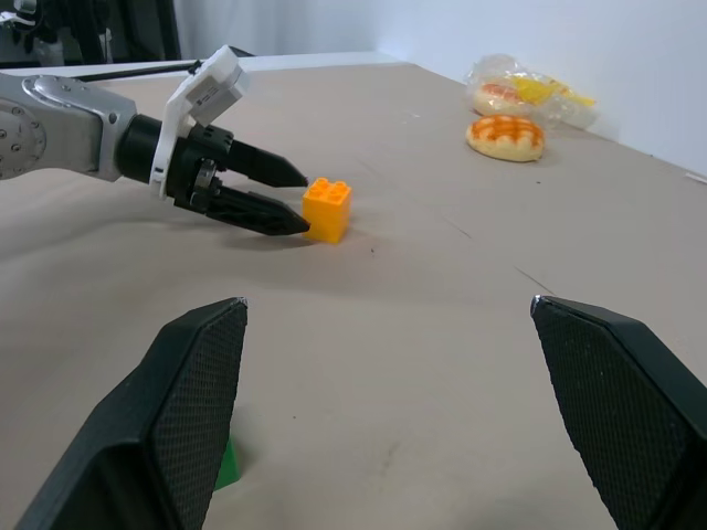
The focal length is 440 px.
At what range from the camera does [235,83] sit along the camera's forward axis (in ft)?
0.914

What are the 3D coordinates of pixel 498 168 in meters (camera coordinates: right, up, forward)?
(0.168, 0.109, 0.491)

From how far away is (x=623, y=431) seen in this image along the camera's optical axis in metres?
0.070

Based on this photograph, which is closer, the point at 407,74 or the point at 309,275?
the point at 309,275

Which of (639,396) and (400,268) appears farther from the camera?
(400,268)

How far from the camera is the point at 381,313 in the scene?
0.281 m

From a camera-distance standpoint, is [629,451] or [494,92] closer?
[629,451]

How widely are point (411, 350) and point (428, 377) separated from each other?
21 millimetres

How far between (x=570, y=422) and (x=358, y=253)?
254mm

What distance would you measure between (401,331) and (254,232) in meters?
0.147

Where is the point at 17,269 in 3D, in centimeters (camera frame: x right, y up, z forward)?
(-21.9, -0.3, 28.6)

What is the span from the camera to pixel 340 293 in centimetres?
29.4

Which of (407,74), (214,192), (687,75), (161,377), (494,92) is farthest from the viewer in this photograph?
(407,74)

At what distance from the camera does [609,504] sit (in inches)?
2.88

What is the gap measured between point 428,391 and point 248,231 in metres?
0.190

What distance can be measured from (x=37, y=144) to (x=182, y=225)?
109 millimetres

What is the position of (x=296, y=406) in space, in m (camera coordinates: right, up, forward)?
(-0.026, -0.072, 0.220)

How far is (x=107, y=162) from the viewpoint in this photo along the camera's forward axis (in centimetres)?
29.6

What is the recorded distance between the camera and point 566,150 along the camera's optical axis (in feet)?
1.836

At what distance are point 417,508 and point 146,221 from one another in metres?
0.283

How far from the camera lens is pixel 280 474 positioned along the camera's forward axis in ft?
0.628

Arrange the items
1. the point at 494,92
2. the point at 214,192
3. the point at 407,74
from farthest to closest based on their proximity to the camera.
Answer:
the point at 407,74
the point at 494,92
the point at 214,192

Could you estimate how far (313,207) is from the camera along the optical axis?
328mm
